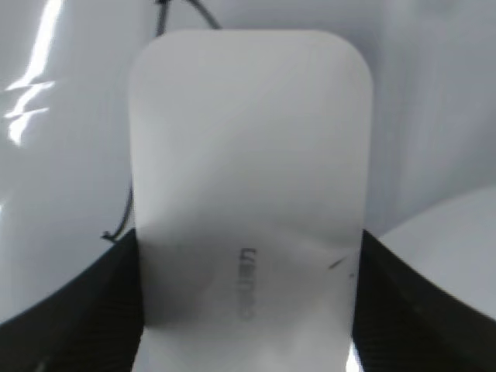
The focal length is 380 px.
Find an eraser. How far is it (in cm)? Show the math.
Position in the image: (248, 171)
Endpoints: (134, 201), (365, 201)
Apparent size = 365 - 134 = 231 px
Actual size ≈ 6.4 cm
Depth = focal length × actual size / apparent size = 380 × 6.4 / 231 = 10.5 cm
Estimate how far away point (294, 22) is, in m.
0.12
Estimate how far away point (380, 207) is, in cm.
14.1
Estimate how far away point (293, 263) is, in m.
0.11
